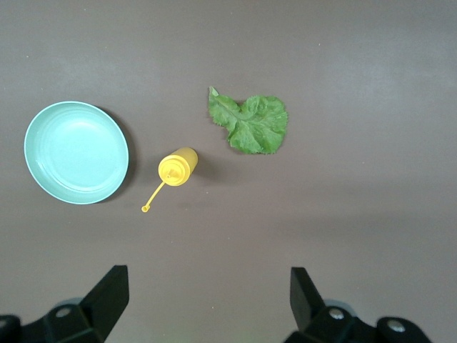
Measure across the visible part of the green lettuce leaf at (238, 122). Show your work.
Actual span ≈ 14.6 cm
Edges: (211, 118), (286, 129)
Span in pixels = √((286 - 211)² + (129 - 118)²) = 76 px
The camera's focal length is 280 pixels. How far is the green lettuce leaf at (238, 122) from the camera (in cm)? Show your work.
Depth = focal length × actual span / span in pixels = 280 × 14.6 / 76 = 53.8 cm
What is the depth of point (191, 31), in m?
0.505
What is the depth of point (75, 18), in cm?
50.0
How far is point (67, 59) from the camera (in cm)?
51.4
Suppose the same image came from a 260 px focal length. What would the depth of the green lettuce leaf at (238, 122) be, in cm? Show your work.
Depth = focal length × actual span / span in pixels = 260 × 14.6 / 76 = 49.9 cm
